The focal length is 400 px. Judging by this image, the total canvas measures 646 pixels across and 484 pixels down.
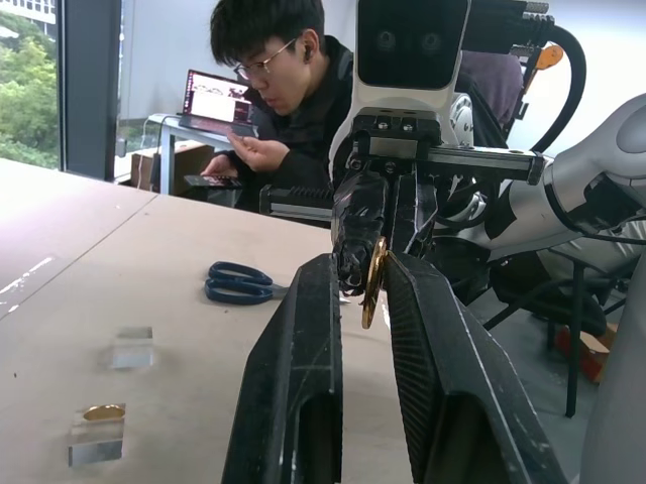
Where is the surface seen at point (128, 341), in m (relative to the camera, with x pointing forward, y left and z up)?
(0.328, 0.160, -0.084)

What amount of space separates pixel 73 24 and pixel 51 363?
1.21 metres

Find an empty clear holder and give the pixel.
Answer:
[132, 346]

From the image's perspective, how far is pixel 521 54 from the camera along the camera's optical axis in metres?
0.16

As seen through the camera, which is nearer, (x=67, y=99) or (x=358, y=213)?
(x=358, y=213)

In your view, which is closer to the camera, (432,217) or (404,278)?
(404,278)

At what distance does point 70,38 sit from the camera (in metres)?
1.15

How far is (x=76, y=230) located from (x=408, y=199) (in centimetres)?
48.4

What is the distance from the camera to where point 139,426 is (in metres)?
0.27

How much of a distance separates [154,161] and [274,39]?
743mm

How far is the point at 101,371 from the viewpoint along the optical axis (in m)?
0.30

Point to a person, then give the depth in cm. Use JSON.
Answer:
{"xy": [288, 112], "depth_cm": 87.3}

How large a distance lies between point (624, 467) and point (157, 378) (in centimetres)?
31.0

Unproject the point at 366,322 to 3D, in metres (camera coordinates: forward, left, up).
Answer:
(0.107, -0.012, -0.022)

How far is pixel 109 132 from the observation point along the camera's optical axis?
126.9cm

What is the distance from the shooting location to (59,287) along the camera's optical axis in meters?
0.38

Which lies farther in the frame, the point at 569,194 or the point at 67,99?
the point at 67,99

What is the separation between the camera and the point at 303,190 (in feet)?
0.64

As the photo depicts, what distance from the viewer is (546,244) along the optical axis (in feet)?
1.06
